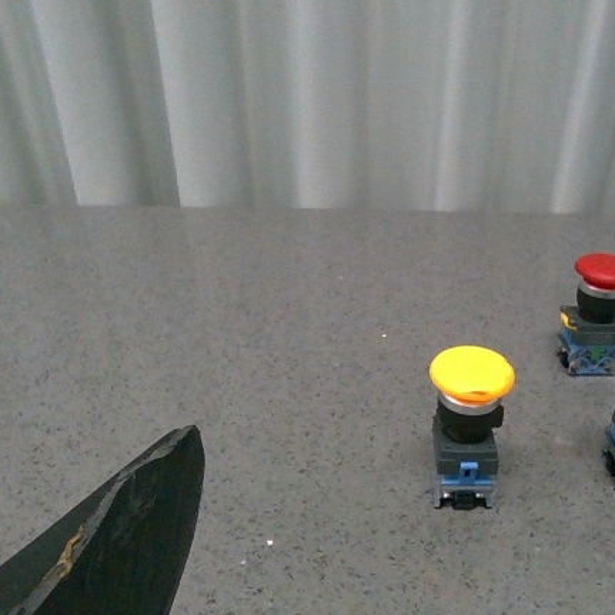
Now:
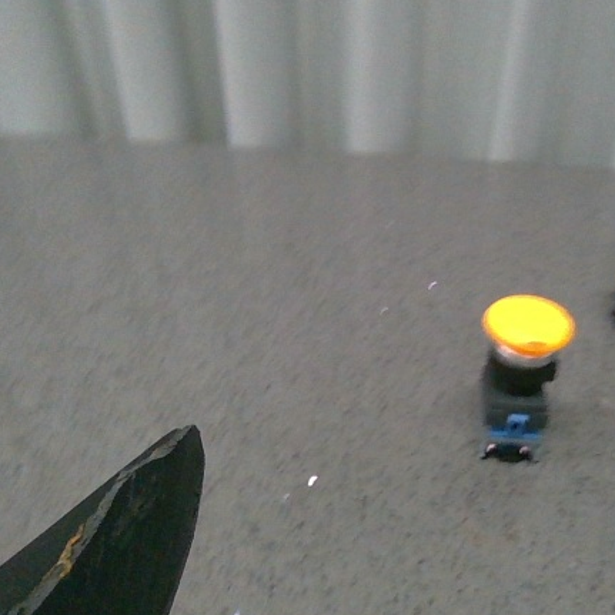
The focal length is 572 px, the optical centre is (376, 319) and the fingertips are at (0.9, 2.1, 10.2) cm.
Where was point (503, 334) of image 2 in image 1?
[447, 385]
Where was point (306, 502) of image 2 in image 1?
[263, 568]
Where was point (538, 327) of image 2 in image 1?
[480, 376]
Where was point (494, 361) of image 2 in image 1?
[442, 411]
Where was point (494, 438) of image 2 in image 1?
[447, 487]
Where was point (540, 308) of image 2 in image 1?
[481, 357]
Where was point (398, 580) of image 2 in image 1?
out of view
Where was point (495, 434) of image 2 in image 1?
[448, 483]
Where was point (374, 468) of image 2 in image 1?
[331, 526]
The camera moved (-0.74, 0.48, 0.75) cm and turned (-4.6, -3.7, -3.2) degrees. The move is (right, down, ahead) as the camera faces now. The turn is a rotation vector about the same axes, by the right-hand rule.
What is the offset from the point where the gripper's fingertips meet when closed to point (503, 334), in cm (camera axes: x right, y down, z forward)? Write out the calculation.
Match in image 1: (447, 385)
Lens distortion: small
Corrected for the turn = (447, 385) rotated by (4.6, 3.7, 3.2) degrees = (482, 344)
Shift in x = 482 − 503 = -21 px
Pixels from centre = 482 − 376 = 106 px
Depth = (focal length × move right − pixels from centre × move ahead) ÷ shift = (572 × (-0.74) − 106 × 0.75) ÷ (-21) = (-423.28 − 79.5) ÷ (-21) = -502.78 ÷ (-21) = 23.9 cm
Right of the camera = (x − centre x) × depth ÷ focal length = (503 − 376) × 23.9 ÷ 572 = 5.3 cm
Down from the camera = (y − centre y) × depth ÷ focal length = (334 − 319) × 23.9 ÷ 572 = 0.6 cm
From the fingertips = (right, down, depth) − fingertips = (5.3, 0.6, 23.9) − (0.9, 2.1, 10.2) = (4.4, -1.5, 13.7) cm
Between the fingers? no
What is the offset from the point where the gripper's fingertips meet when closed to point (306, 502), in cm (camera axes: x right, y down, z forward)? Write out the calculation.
Match in image 1: (263, 568)
Lens distortion: small
Corrected for the turn = (263, 568) rotated by (4.6, 3.7, 3.2) degrees = (292, 507)
Shift in x = 292 − 306 = -14 px
Pixels from centre = 292 − 376 = -84 px
Depth = (focal length × move right − pixels from centre × move ahead) ÷ shift = (572 × (-0.74) − (-84) × 0.75) ÷ (-14) = (-423.28 − (-63)) ÷ (-14) = -360.28 ÷ (-14) = 25.7 cm
Right of the camera = (x − centre x) × depth ÷ focal length = (306 − 376) × 25.7 ÷ 572 = -3.1 cm
Down from the camera = (y − centre y) × depth ÷ focal length = (502 − 319) × 25.7 ÷ 572 = 8.2 cm
From the fingertips = (right, down, depth) − fingertips = (-3.1, 8.2, 25.7) − (0.9, 2.1, 10.2) = (-4.0, 6.1, 15.5) cm
Between the fingers? no
